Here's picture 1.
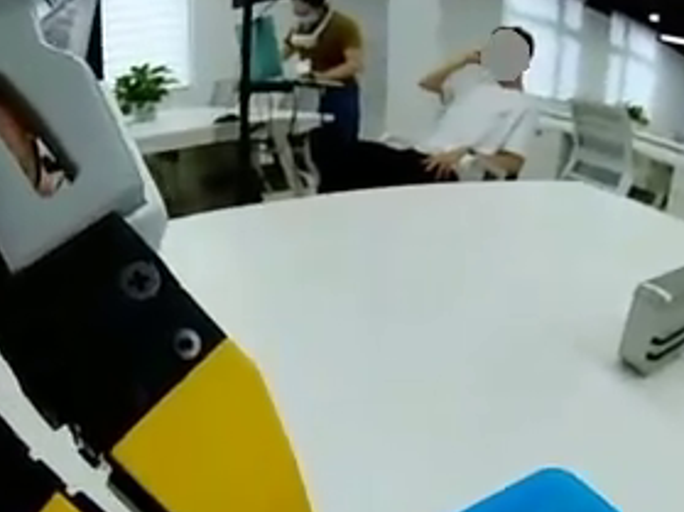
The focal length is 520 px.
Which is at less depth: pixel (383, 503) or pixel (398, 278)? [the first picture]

Pixel (383, 503) is nearer.

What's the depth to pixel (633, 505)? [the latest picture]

Maybe 213 millimetres.

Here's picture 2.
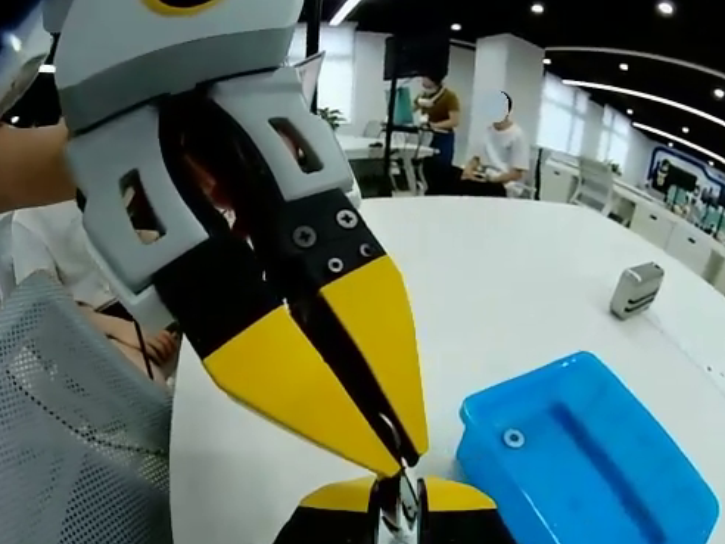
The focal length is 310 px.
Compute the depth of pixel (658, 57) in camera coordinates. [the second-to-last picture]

5097 millimetres, roughly.

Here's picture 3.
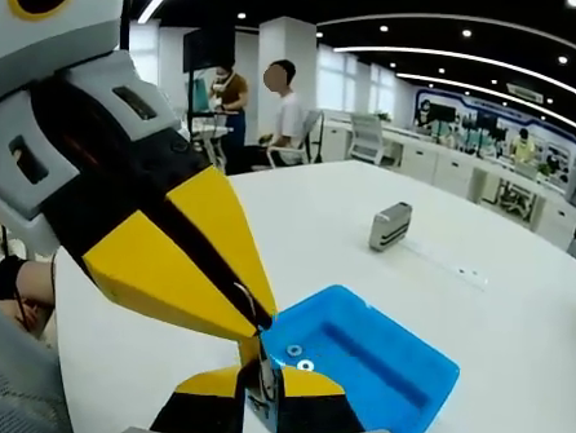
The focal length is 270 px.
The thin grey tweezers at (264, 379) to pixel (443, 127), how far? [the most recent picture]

About 5048 millimetres, straight-line.

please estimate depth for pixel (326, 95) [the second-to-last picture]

It's roughly 3670 millimetres from the lens.

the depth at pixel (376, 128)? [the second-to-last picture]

About 3454 millimetres.

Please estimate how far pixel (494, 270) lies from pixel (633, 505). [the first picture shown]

Around 312 millimetres.

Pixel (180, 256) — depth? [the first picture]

Looks like 531 millimetres.

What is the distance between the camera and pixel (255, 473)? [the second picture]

Close to 159 millimetres.

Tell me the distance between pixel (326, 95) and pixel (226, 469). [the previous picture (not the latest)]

approx 4331 millimetres

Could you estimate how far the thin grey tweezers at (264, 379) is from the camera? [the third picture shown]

It's 83 millimetres away.

